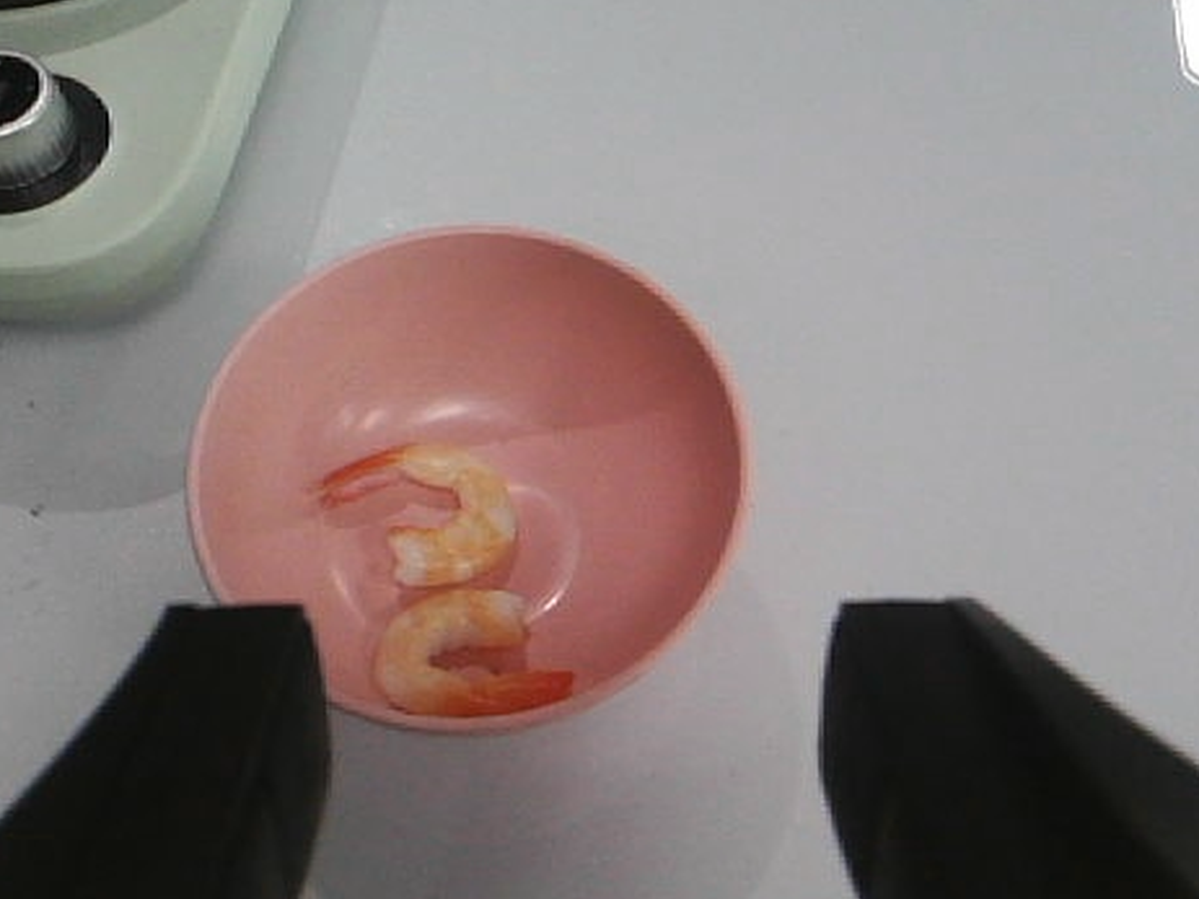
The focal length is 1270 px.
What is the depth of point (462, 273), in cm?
34.4
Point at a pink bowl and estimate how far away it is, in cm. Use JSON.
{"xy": [503, 343], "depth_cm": 35.6}
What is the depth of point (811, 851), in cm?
31.5
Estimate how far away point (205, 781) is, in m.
0.09
